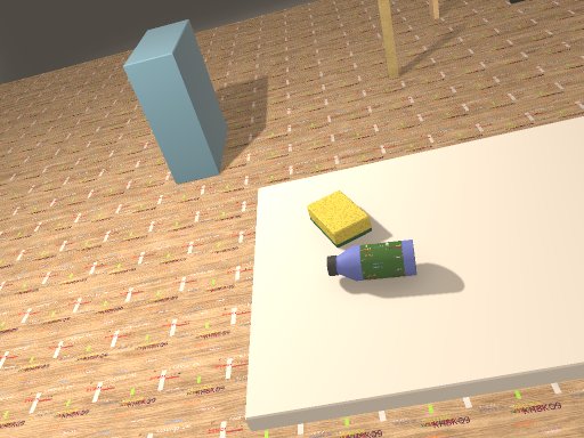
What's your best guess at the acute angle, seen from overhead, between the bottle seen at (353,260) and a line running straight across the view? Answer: 7°
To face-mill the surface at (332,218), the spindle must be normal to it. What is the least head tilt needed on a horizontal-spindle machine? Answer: 90°
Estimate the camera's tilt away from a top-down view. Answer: 55°
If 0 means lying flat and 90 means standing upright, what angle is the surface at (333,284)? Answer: 0°
